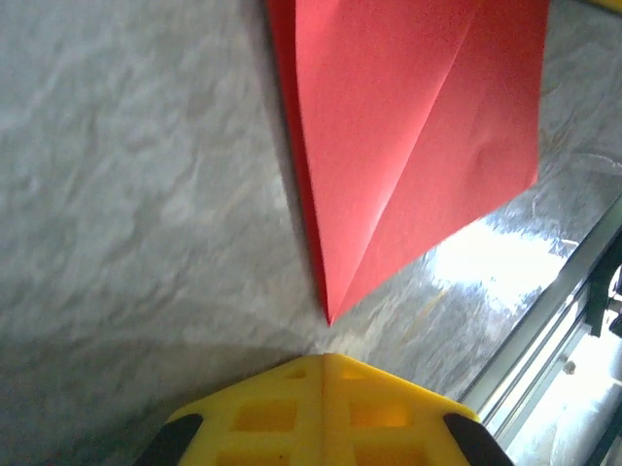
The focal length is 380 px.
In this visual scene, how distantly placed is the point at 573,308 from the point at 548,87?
0.167 meters

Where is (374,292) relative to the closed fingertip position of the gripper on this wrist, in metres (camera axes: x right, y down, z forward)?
(0.014, -0.020, 0.006)

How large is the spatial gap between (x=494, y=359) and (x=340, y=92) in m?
0.149

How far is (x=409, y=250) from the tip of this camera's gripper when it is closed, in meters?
0.040

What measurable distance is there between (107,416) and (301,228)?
47 mm

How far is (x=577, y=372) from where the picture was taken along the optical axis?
292mm

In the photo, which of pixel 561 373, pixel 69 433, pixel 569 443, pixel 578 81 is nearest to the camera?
pixel 69 433

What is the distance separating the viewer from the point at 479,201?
118mm

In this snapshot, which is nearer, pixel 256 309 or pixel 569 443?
pixel 256 309

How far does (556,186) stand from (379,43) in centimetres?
11.9

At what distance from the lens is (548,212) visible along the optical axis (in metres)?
0.158

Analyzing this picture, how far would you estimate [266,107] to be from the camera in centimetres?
6.4

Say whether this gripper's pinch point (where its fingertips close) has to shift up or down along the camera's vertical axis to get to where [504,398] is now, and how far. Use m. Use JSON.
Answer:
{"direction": "down", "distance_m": 0.050}

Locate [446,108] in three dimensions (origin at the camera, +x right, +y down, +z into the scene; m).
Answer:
(0.032, -0.031, 0.094)

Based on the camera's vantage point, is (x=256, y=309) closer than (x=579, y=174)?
Yes

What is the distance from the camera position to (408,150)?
9.0cm

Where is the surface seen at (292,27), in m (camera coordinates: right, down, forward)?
(-0.004, -0.033, 0.061)

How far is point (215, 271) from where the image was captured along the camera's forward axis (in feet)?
0.221

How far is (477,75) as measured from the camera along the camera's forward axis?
9.8 cm

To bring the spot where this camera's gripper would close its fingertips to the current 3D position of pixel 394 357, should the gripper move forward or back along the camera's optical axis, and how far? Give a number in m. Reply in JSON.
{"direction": "forward", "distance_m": 0.022}

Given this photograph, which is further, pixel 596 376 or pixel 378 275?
pixel 596 376

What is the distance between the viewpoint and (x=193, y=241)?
63mm

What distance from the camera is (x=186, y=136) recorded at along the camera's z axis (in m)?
0.057

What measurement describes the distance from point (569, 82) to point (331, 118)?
0.359 feet

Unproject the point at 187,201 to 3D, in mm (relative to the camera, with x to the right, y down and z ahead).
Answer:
(-20, -5, 60)

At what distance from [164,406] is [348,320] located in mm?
45

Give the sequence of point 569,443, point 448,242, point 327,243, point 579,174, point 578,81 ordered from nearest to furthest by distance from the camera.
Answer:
point 327,243 → point 448,242 → point 578,81 → point 579,174 → point 569,443
